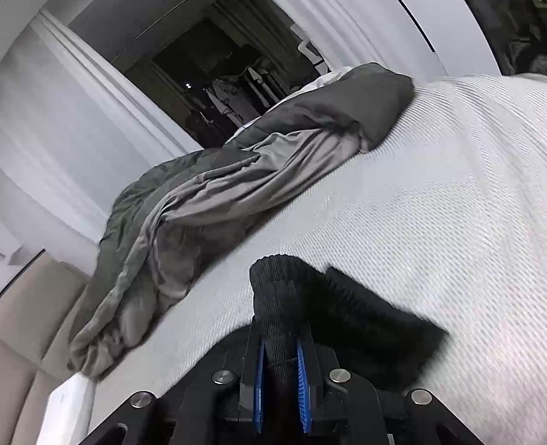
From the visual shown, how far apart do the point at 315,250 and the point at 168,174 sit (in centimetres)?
53.8

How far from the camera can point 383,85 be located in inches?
23.37

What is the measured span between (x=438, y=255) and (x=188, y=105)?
3.144 metres

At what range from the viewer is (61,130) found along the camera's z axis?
1218 millimetres

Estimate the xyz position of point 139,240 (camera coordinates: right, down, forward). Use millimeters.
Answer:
(-359, 40, 641)

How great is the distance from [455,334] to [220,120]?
10.055 ft

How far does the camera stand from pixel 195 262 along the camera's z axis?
76.2 cm

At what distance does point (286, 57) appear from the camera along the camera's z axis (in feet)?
9.125

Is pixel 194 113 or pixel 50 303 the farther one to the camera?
pixel 194 113

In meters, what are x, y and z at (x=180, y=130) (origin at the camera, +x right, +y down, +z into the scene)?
(-0.574, -0.585, 1.508)

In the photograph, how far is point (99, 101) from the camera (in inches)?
48.83

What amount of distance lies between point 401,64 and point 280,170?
4.665 ft

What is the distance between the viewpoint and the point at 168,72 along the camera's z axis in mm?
2657

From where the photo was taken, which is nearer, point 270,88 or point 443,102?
point 443,102

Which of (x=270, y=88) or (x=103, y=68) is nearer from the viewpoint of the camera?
(x=103, y=68)

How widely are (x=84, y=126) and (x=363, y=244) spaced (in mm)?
1724

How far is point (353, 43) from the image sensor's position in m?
1.327

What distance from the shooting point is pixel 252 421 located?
0.189ft

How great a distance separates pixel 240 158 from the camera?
707 millimetres

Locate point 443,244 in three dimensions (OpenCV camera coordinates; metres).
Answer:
(0.214, 0.022, 0.282)

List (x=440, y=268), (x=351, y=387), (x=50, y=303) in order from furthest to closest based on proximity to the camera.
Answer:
(x=50, y=303)
(x=440, y=268)
(x=351, y=387)

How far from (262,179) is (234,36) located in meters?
2.994

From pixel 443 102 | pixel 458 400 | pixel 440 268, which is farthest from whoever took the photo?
pixel 443 102
